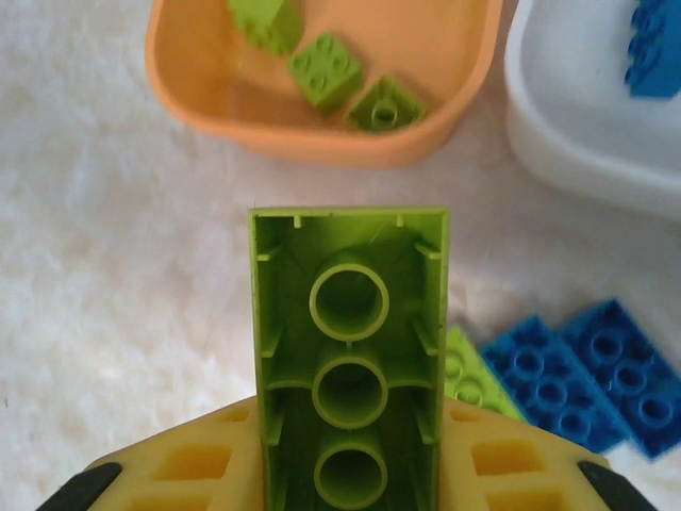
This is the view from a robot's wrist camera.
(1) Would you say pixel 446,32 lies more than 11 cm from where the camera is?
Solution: yes
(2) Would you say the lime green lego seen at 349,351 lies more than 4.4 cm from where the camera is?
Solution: yes
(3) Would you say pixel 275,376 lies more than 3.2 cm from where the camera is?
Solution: yes
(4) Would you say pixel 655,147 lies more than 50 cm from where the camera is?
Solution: no
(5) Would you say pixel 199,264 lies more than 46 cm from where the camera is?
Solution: no
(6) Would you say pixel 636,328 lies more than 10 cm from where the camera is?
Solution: yes
